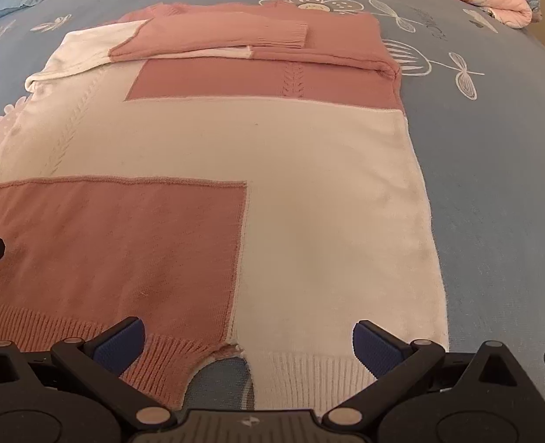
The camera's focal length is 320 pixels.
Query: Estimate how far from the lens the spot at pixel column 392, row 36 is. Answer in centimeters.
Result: 40.7
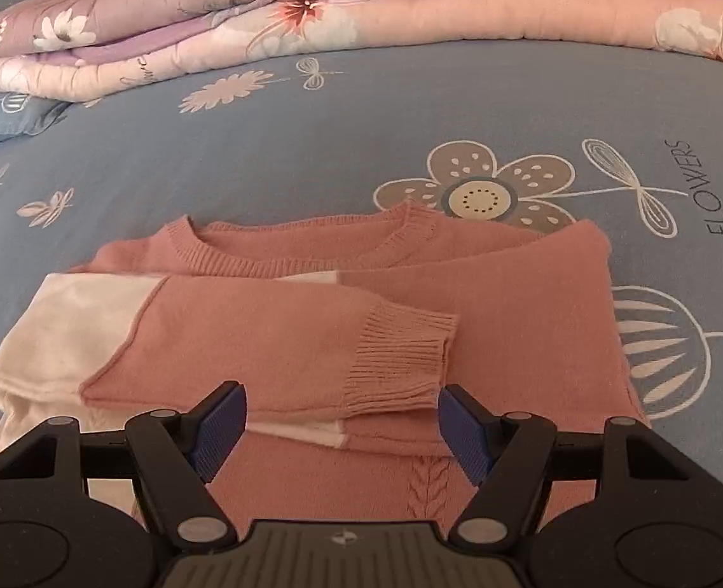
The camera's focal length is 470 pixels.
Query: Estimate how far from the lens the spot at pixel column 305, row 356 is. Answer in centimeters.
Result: 28.2
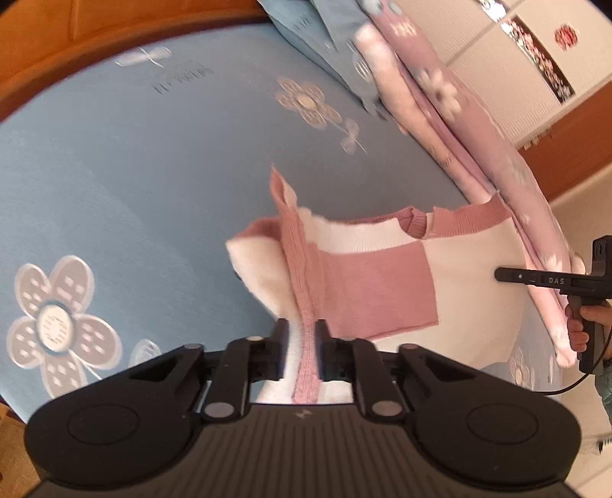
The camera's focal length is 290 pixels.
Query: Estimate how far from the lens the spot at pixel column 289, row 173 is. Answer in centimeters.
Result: 45.4
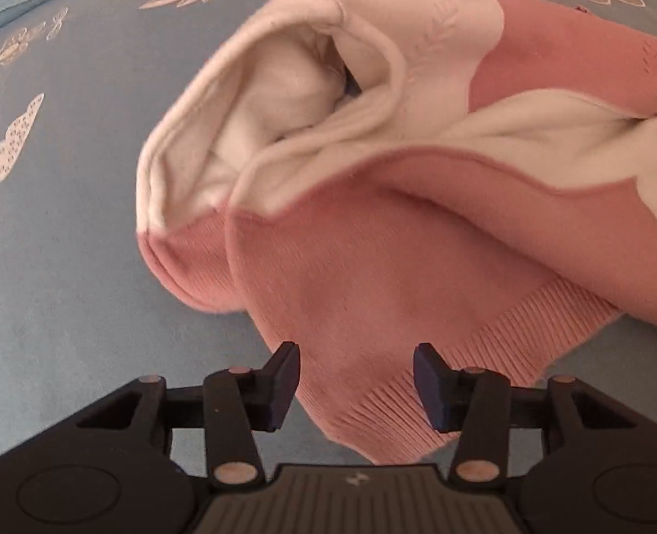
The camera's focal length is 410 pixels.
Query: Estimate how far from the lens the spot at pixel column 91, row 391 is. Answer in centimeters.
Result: 21.6
